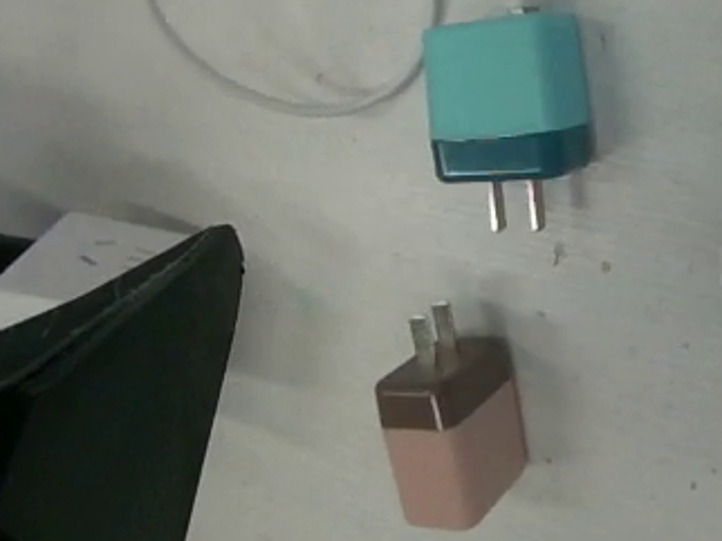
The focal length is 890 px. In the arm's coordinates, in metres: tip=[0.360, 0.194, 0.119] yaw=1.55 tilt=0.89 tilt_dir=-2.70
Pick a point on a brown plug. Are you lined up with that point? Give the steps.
Brown plug: at (449, 405)
Spot straight below the gripper: (675, 170)
Error right in the image ≈ -0.052 m
Error up in the image ≈ -0.065 m
Image right, in the arm's axes = (cos(yaw), sin(yaw)) = (cos(1.55), sin(1.55)) = (0.021, 1.000)
Image up, in the arm's axes = (-sin(yaw), cos(yaw)) = (-1.000, 0.021)
Move = error right × image right + error up × image up = -0.052 × (0.021, 1.000) + (-0.065) × (-1.000, 0.021) = (0.064, -0.053) m
New position = tip + move = (0.360, 0.194) + (0.064, -0.053) = (0.424, 0.141) m
Length of the move = √(0.064² + (-0.053)²) = 0.083 m
Lined up (within 0.02 m)? 0.083 ≥ 0.02, so no
